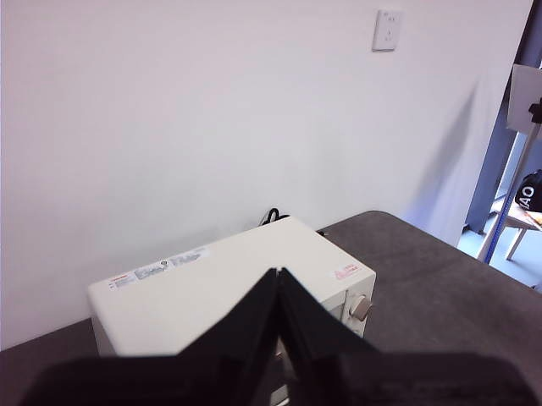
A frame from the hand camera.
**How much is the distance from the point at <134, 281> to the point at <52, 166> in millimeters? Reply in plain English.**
Looks like 238 millimetres.

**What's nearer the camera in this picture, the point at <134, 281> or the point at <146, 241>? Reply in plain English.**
The point at <134, 281>, it seems.

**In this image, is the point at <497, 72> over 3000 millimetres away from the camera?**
Nope

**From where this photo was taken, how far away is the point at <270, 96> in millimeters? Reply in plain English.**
809 millimetres from the camera.

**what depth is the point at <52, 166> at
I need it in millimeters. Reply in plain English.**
Estimated at 608 millimetres.

